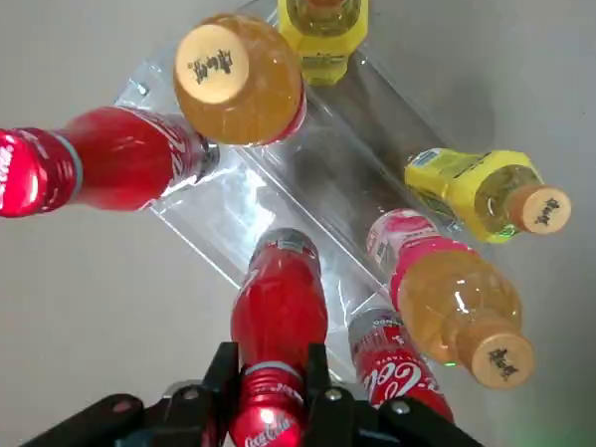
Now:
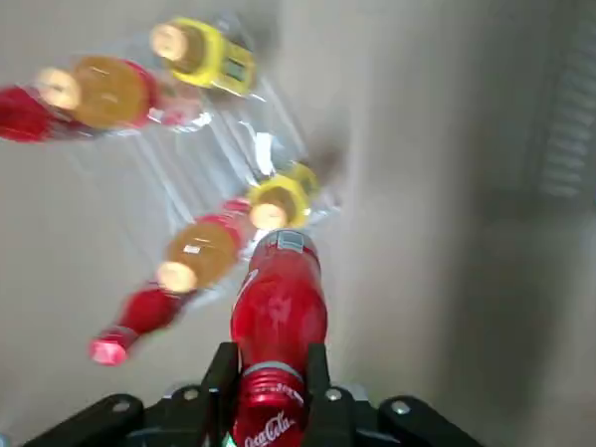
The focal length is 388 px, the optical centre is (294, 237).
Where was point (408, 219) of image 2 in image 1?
[585, 178]
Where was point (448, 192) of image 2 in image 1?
out of view
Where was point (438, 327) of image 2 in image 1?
out of view
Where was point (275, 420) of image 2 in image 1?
moved
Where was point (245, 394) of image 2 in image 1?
on the gripper
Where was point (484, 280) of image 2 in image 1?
out of view
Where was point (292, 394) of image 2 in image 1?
moved
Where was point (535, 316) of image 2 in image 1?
out of view
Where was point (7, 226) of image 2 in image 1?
[52, 352]
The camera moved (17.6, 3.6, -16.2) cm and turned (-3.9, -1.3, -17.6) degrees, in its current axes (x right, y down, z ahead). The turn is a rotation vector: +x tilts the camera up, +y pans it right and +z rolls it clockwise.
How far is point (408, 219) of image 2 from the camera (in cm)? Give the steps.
Match in image 1: (585, 178)
Lens distortion: small
Corrected for the turn = (585, 178) rotated by (3.9, 1.3, 17.6) degrees = (609, 245)
Shift in x = 609 - 408 = 201 px
Pixels from centre = 609 - 294 = 315 px
Depth = (focal length * move right - pixels from centre * move ahead) / shift = (388 * 17.6 - 315 * (-16.2)) / 201 = (6828.8 - (-5103)) / 201 = 11931.8 / 201 = 59.4 cm
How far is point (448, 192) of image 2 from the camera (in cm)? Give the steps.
Match in image 1: out of view, so can't triangulate
Depth by eye ≈ 56.7 cm
